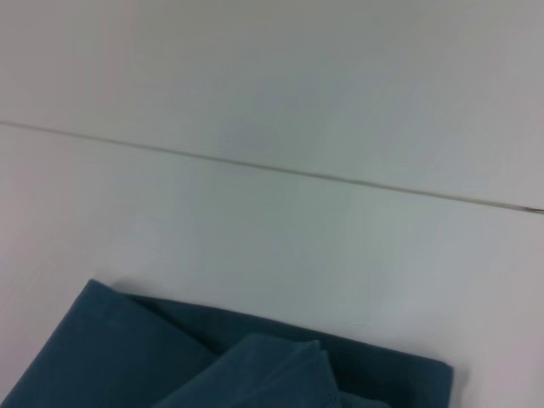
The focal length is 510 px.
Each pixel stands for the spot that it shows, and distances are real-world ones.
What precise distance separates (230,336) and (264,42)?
0.948 ft

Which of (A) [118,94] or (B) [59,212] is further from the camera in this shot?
(A) [118,94]

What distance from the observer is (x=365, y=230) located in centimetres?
33.9

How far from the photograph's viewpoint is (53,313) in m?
0.359

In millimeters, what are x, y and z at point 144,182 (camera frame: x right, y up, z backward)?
(-106, 20, -413)

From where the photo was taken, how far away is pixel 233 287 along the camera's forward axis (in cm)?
33.7

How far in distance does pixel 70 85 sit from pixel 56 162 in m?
0.105

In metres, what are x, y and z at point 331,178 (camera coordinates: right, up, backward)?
(0.039, 0.020, -0.372)

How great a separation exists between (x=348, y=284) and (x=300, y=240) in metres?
0.046

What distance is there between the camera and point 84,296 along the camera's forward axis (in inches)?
13.58

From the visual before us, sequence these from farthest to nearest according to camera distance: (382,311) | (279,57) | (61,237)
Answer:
(279,57) > (61,237) > (382,311)

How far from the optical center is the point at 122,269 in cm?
36.8

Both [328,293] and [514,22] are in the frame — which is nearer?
[328,293]

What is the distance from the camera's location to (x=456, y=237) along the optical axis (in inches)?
12.68

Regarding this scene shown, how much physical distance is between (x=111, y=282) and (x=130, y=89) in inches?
8.20

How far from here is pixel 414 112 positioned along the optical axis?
1.280ft

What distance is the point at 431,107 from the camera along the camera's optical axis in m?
0.389

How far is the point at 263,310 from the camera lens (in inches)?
12.67

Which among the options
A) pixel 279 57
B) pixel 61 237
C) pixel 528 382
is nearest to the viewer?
pixel 528 382

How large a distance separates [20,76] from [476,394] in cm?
52.2

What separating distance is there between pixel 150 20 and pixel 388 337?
16.71 inches

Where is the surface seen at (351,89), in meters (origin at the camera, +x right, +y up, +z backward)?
(0.061, 0.095, -0.421)

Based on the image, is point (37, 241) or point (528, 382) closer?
point (528, 382)
